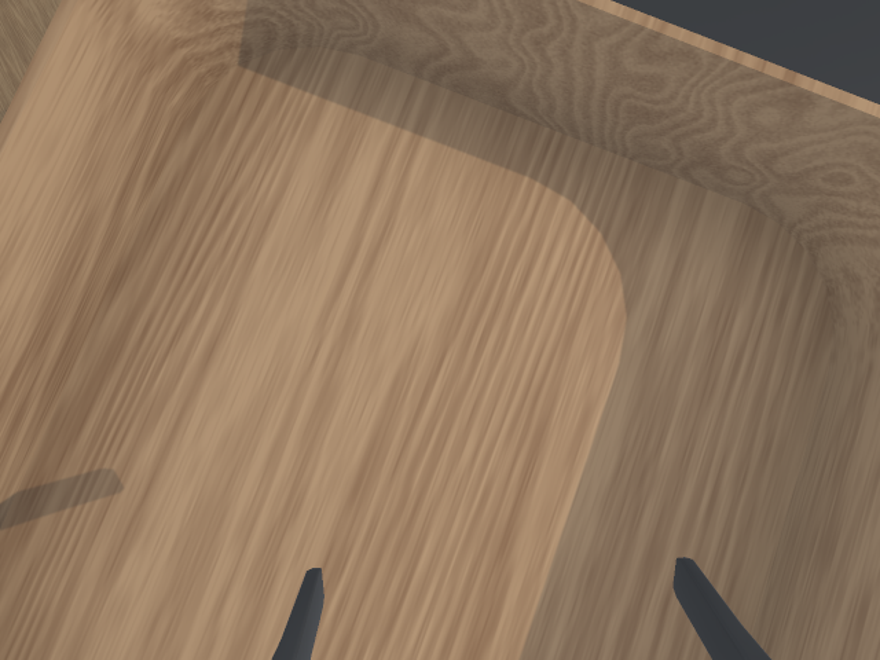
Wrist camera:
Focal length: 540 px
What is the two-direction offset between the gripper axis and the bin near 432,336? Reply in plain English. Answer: 0.4 inches to the left and 0.3 inches up in the gripper's own frame.
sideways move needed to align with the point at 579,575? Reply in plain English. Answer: From here, 1.6 inches to the right.
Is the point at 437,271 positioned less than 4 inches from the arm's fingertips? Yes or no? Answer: No.
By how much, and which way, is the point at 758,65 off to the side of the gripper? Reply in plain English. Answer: 2.9 inches to the right, approximately.
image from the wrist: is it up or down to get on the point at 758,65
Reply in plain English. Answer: In the picture, up.
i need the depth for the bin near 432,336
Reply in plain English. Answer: Estimated at 7.6 inches.
